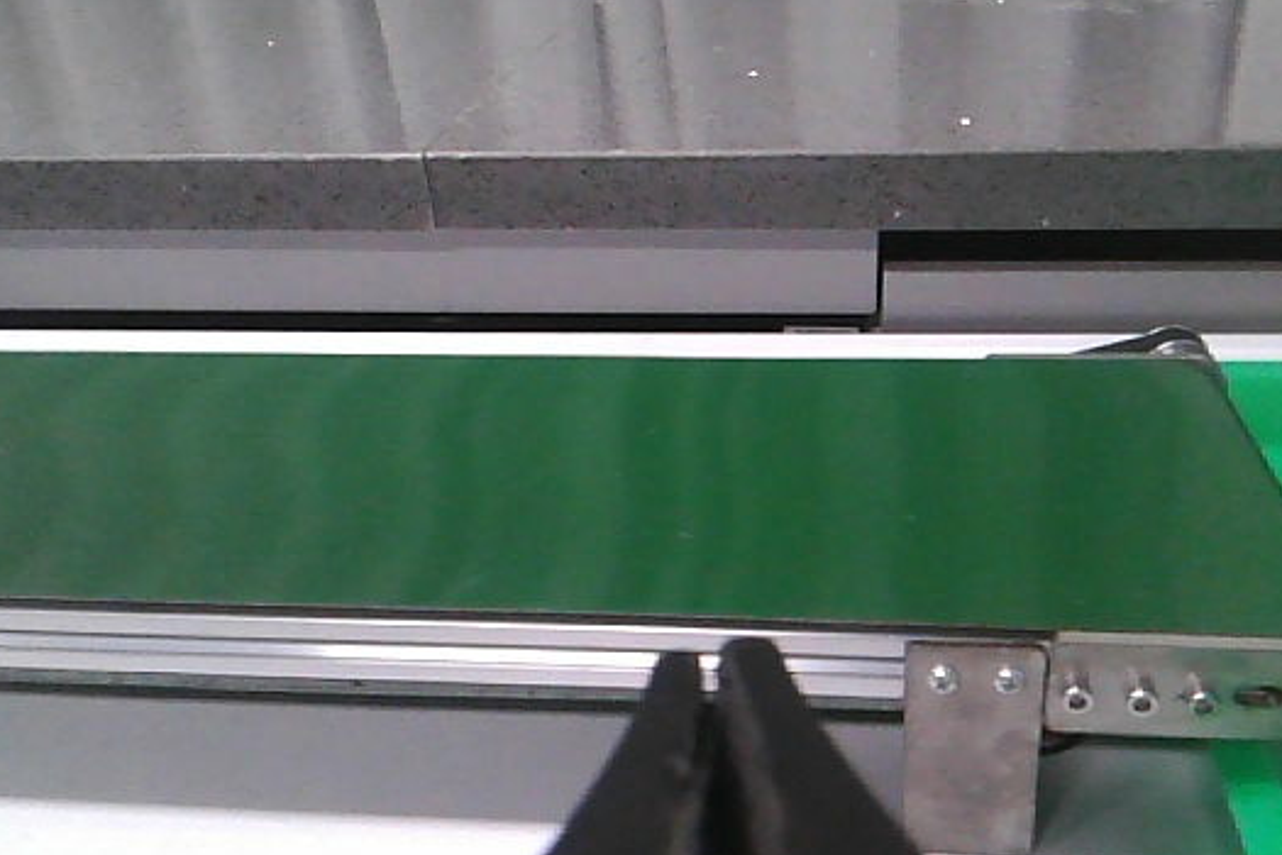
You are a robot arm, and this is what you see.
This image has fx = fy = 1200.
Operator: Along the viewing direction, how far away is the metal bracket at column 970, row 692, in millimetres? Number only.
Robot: 298
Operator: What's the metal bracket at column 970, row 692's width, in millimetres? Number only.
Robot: 33
